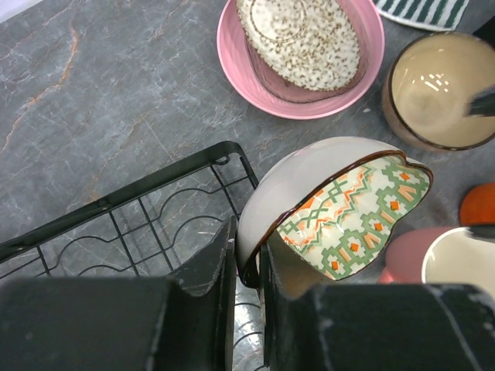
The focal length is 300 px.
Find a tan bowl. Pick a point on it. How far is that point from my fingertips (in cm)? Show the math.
Where the fingertips would meet: pixel (248, 224), depth ≈ 14.9 cm
Tan bowl: pixel (438, 88), depth ≈ 35.9 cm
Ahead = object depth − fingertip depth = 35.9 − 14.9 = 21.0 cm
Right of the fingertips ≈ 22.4 cm
Down from the fingertips ≈ -13.6 cm
Distance = √(ahead² + right² + down²) = √(21.0² + 22.4² + (-13.6)²) = 33.6 cm
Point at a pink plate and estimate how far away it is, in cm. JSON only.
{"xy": [255, 85], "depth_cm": 35.7}
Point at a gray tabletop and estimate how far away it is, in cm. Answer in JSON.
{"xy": [93, 100], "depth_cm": 37.9}
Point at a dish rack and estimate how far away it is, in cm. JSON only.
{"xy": [154, 181], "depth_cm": 31.7}
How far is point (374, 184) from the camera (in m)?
0.160
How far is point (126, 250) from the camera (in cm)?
35.5
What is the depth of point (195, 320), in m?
0.049
